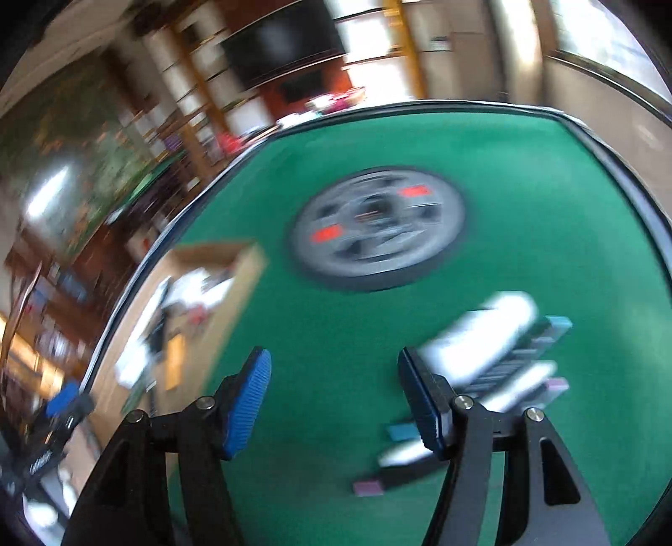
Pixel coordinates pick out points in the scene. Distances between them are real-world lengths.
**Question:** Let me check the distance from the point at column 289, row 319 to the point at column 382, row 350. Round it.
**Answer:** Close to 10 centimetres.

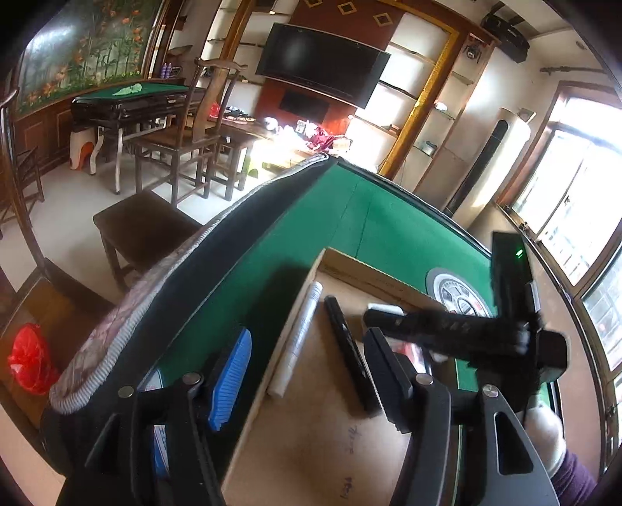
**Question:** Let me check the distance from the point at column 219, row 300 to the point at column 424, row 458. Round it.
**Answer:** Close to 22 centimetres.

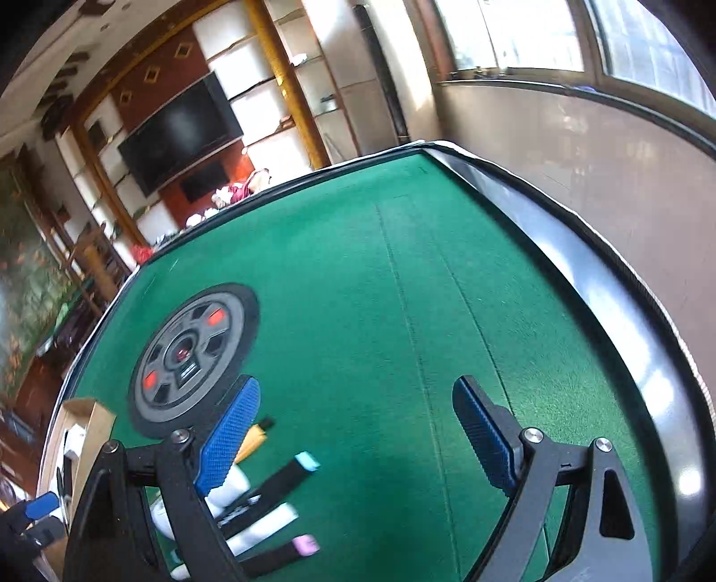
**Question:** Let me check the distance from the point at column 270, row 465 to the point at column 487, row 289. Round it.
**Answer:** Close to 23 centimetres.

